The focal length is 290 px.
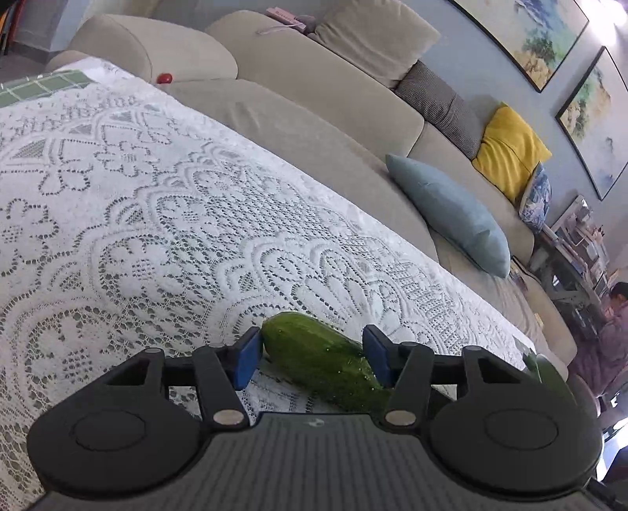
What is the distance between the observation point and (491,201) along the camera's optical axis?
121.7 centimetres

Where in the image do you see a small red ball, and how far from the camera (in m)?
(165, 78), 0.468 m

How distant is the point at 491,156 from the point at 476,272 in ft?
2.661

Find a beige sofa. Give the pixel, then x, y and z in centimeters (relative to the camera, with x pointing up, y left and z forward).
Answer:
(314, 98), at (62.2, 0.3, 99.3)

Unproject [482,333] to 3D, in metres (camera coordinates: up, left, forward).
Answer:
(-0.117, -0.275, 0.417)

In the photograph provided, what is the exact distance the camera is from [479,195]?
1.202m

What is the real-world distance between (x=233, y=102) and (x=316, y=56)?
0.670 meters

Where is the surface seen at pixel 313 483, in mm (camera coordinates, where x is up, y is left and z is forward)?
(-40, 0, 42)

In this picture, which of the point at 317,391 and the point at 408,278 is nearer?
the point at 317,391

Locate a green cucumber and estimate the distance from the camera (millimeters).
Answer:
[322,360], 144 millimeters

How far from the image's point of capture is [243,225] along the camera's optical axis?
0.826 feet

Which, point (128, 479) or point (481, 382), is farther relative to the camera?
point (481, 382)

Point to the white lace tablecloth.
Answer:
[157, 220]

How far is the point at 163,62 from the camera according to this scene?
47.0 centimetres

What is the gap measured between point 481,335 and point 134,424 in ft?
1.558

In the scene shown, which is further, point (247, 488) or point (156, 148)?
point (156, 148)

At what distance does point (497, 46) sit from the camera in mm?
936

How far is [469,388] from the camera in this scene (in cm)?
6.7

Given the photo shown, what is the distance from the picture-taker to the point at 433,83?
3.438ft

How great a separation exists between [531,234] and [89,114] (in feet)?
6.000

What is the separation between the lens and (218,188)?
0.267 m
